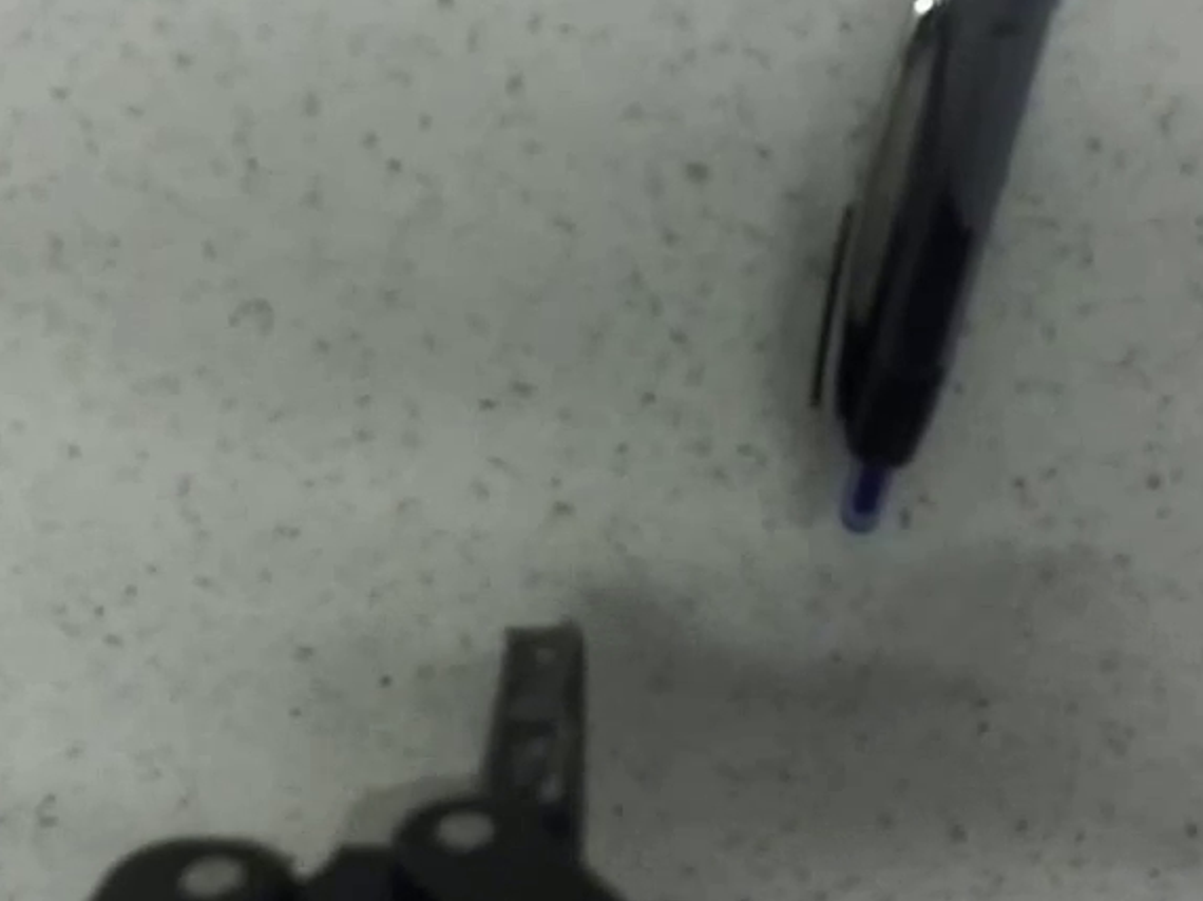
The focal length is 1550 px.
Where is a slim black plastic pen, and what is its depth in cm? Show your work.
Position in the image: (919, 209)
Edge pixels: (888, 109), (1011, 147)
Apparent size = sqrt((1011 - 888)^2 + (147 - 109)^2) = 129 px
Physical size: about 1.3 cm
Depth = focal length * physical size / apparent size = 1550 * 1.3 / 129 = 15.6 cm
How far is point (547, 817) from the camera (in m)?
0.13
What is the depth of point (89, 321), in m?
0.18
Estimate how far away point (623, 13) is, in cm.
15.9
